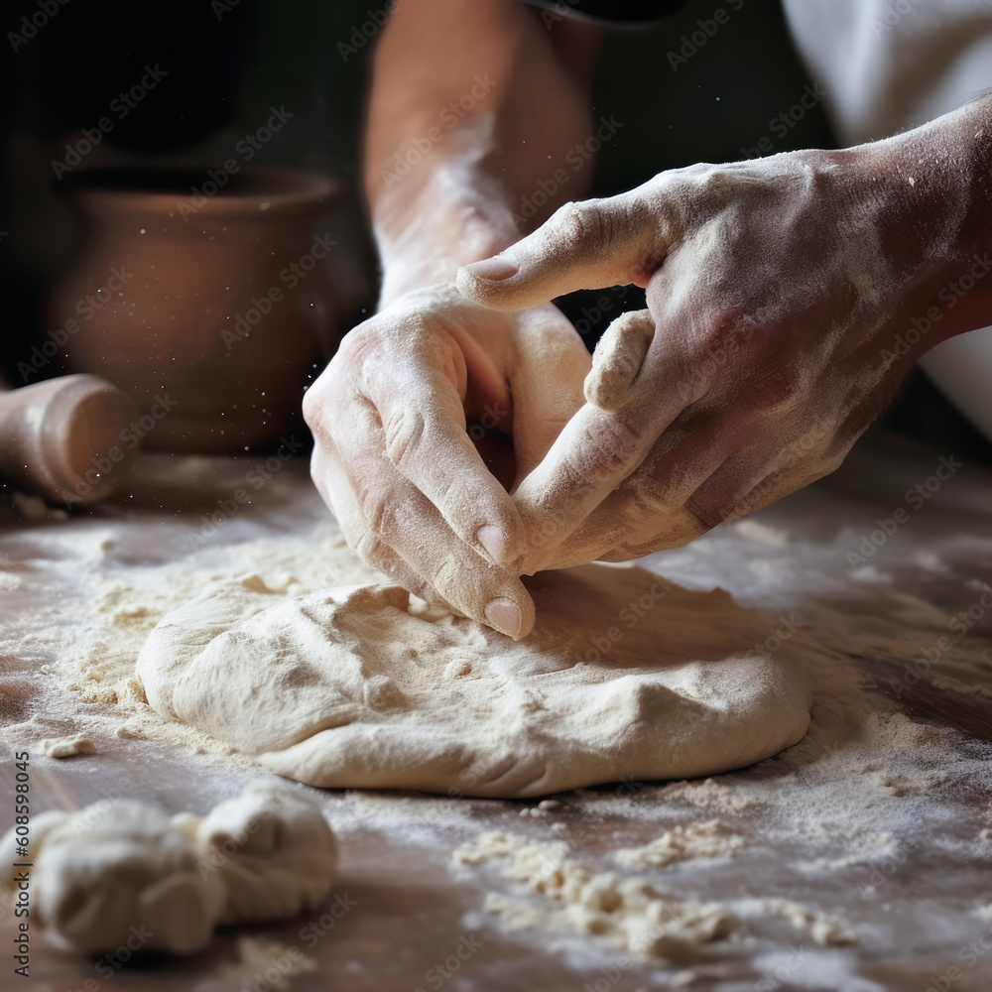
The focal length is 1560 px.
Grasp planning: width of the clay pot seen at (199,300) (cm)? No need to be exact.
17
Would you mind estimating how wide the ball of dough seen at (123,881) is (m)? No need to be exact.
0.05
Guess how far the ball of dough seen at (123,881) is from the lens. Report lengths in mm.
437
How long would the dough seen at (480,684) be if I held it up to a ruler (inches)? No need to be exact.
10
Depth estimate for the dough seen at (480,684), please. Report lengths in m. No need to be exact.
0.58
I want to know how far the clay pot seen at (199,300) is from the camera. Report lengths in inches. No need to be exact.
37
